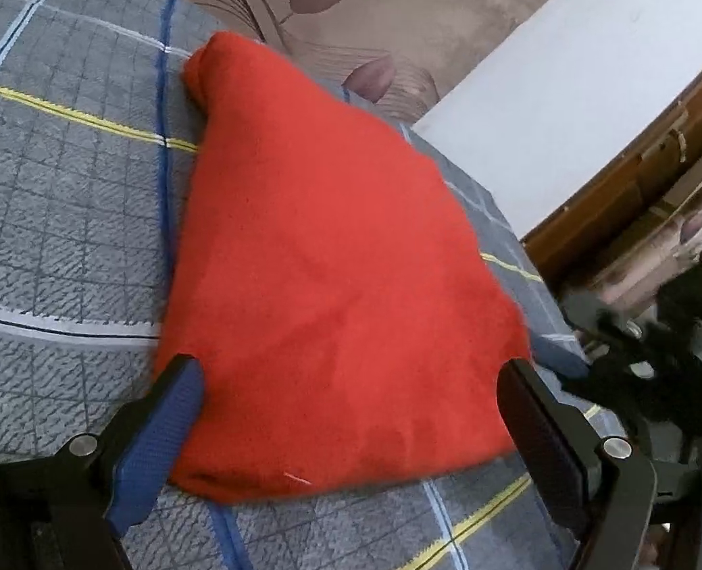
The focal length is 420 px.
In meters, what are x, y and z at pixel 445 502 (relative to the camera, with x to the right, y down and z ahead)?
(0.045, 0.105, 0.177)

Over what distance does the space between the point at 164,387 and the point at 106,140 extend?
0.130 m

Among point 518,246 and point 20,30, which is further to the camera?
point 518,246

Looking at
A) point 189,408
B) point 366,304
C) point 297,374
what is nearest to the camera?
point 189,408

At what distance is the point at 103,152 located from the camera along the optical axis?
155 millimetres

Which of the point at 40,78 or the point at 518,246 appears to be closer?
the point at 40,78

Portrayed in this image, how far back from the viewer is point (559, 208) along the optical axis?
0.850 metres

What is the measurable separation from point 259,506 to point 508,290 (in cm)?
40.3

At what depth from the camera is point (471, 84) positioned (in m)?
0.488

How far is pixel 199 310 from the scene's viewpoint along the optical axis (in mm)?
123

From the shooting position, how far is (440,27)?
39.2 centimetres

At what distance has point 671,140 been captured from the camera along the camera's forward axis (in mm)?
752

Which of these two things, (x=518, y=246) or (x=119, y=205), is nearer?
(x=119, y=205)

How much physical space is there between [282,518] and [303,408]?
0.131ft

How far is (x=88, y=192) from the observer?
0.456ft

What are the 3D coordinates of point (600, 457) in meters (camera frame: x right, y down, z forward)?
(0.050, 0.036, 0.068)

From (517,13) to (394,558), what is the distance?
1.750ft

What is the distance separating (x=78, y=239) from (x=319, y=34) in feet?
1.116

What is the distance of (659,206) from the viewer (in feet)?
3.134

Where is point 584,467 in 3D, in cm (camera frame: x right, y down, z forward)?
(4.4, 3.6, 6.6)

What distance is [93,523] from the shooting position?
2.11 inches

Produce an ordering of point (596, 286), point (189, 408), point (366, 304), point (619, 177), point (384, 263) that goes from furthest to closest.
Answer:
point (596, 286)
point (619, 177)
point (384, 263)
point (366, 304)
point (189, 408)

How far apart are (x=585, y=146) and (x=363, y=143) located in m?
0.666
